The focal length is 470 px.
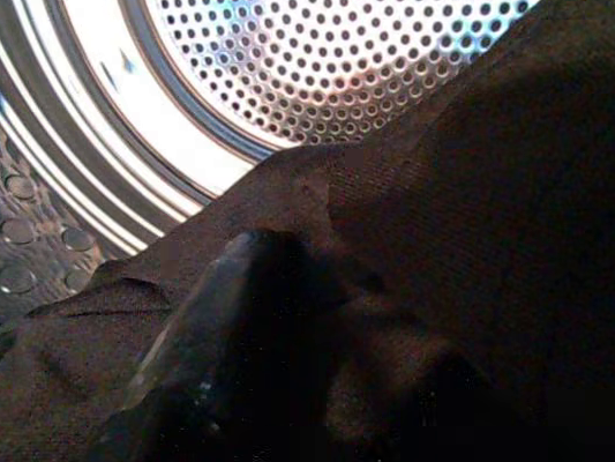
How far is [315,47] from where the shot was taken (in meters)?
0.38

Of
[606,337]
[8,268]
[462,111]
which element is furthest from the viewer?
[8,268]

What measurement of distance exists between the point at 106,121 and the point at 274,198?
35.4 cm

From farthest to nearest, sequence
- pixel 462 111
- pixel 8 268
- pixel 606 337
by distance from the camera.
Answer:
pixel 8 268 → pixel 462 111 → pixel 606 337

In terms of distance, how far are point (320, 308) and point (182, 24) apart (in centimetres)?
37.0

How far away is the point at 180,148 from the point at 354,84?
0.17 m

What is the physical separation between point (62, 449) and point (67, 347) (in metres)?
0.03

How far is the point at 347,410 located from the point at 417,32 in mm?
342

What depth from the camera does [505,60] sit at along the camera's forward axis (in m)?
0.07

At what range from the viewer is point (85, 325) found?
10.4cm

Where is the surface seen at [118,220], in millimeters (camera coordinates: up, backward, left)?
(10, -412, 165)

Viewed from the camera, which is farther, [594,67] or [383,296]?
[383,296]

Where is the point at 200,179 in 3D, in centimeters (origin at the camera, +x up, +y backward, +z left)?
(4.7, -42.4, 9.7)

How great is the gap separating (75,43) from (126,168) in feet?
0.36

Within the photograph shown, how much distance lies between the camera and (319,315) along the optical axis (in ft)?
0.31

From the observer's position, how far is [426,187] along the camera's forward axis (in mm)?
66

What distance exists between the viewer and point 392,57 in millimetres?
368

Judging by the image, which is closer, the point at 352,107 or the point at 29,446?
the point at 29,446

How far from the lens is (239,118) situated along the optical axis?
42.0 cm

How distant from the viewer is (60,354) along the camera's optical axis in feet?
0.32

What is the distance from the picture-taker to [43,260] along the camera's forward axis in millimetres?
376

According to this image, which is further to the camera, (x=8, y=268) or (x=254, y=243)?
(x=8, y=268)

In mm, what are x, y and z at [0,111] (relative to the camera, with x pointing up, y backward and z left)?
(99, -389, 253)
